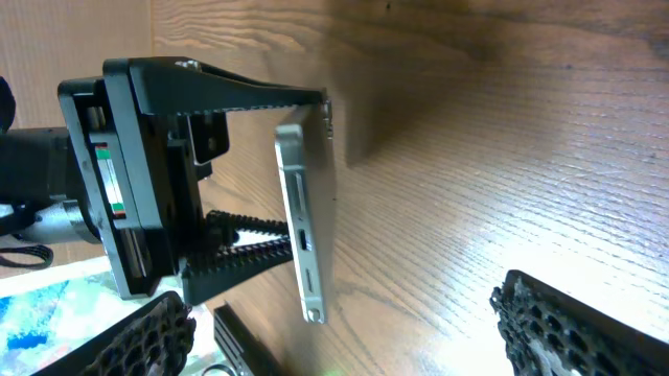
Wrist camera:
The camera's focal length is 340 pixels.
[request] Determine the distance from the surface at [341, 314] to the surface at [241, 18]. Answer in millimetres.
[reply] 342
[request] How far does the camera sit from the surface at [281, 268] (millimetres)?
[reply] 392
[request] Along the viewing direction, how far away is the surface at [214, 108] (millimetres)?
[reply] 137
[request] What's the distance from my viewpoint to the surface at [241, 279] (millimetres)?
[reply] 173
